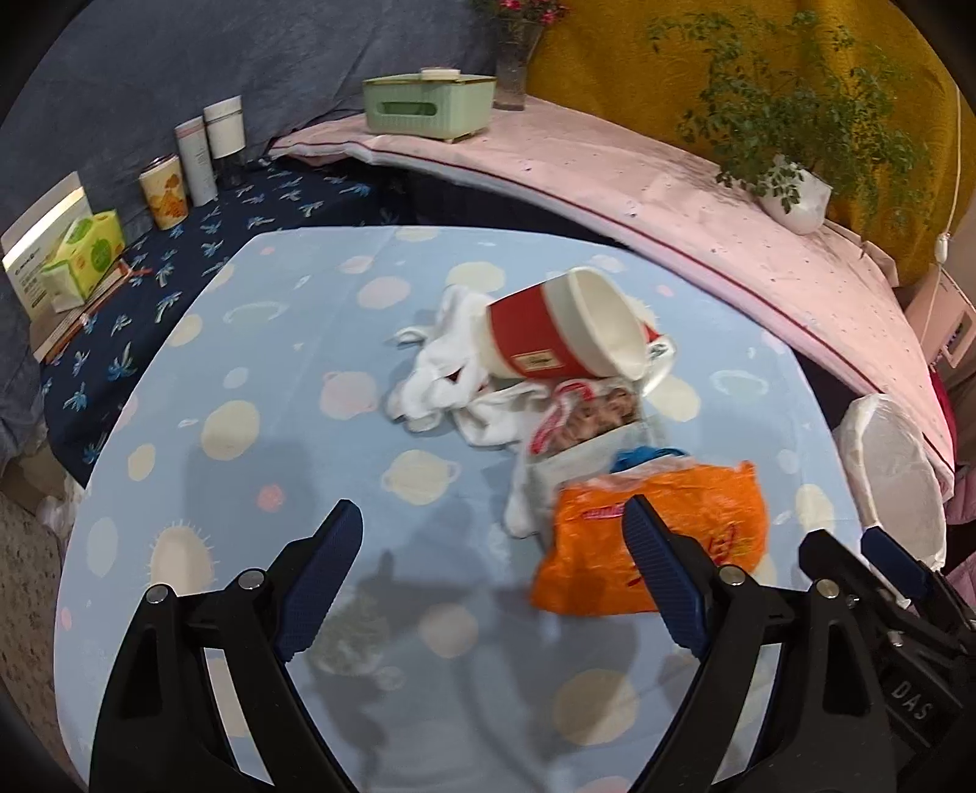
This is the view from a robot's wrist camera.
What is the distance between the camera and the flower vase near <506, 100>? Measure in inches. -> Approximately 30.5 in.
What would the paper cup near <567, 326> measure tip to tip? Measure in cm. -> 9.5 cm or so.
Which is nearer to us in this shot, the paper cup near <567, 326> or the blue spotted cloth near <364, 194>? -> The paper cup is in front.
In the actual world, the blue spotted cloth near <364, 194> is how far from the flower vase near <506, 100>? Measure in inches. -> I get 22.7 in.
